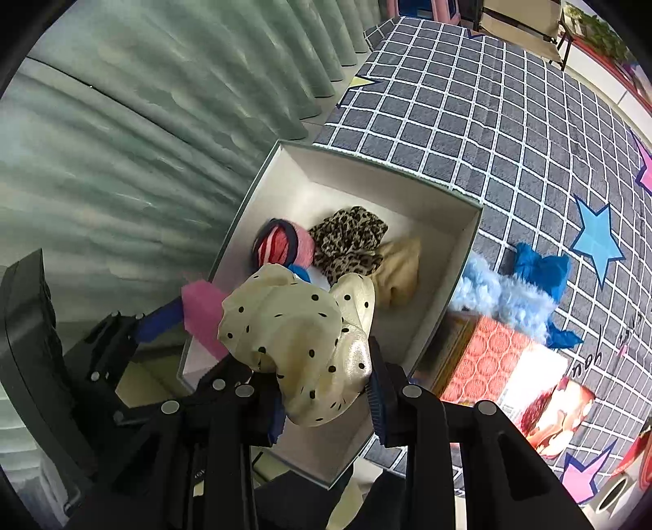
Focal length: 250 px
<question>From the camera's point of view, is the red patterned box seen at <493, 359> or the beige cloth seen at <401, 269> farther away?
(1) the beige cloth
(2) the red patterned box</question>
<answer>1</answer>
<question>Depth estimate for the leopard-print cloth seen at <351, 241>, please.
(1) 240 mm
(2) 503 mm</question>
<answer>1</answer>
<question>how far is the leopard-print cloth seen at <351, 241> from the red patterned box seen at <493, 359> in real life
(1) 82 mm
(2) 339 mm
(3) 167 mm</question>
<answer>3</answer>
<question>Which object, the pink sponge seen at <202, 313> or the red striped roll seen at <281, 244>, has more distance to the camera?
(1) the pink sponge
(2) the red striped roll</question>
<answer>2</answer>
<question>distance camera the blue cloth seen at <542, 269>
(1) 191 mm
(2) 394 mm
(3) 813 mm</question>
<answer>1</answer>
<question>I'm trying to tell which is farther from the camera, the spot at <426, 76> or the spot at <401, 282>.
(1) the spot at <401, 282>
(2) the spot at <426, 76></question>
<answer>2</answer>
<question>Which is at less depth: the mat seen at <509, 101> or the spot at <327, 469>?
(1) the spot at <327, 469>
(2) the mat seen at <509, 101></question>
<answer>1</answer>
